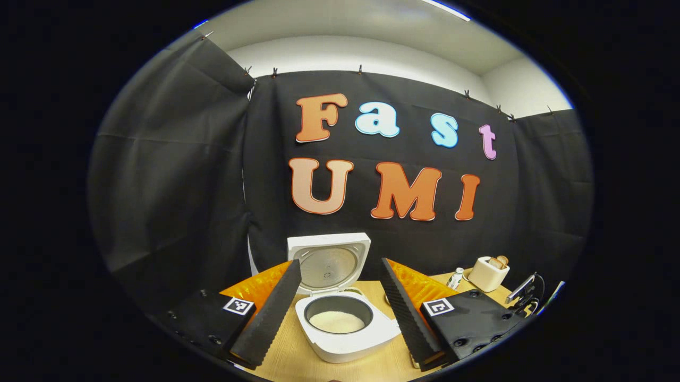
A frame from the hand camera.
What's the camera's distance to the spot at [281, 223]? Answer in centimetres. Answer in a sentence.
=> The z-distance from the camera to the spot at [281, 223] is 87.5 centimetres.
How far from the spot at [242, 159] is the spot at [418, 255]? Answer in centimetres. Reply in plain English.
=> Straight-line distance, the spot at [418, 255] to the spot at [242, 159]: 114.7 centimetres.
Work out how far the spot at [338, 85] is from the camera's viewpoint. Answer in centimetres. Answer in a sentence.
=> In this image, the depth of the spot at [338, 85] is roughly 76.1 centimetres.
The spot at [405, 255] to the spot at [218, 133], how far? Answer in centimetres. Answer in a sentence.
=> The segment joining the spot at [405, 255] and the spot at [218, 133] has a length of 115.5 centimetres.
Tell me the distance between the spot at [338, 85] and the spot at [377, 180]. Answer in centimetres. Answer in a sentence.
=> The straight-line distance between the spot at [338, 85] and the spot at [377, 180] is 64.2 centimetres.
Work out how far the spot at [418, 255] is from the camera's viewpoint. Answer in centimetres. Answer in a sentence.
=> In this image, the depth of the spot at [418, 255] is roughly 80.6 centimetres.
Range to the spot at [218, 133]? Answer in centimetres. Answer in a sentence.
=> The depth at the spot at [218, 133] is 57.7 centimetres.
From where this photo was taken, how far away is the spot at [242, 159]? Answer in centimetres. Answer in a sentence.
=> Relative to the camera, the spot at [242, 159] sits at a depth of 81.0 centimetres.
